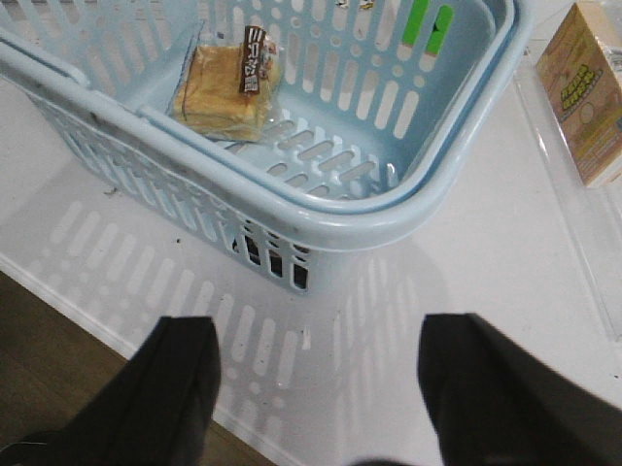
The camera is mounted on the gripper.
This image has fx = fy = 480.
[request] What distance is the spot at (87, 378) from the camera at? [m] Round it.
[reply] Its depth is about 1.06 metres.
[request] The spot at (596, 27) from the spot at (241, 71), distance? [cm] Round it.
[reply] Straight line: 32 centimetres.
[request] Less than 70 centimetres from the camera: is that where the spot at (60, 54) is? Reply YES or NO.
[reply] YES.
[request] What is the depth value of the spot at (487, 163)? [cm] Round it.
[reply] 46 centimetres from the camera.
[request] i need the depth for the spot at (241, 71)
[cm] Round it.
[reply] About 40 centimetres.
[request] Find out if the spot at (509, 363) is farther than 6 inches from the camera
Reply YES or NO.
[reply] NO.
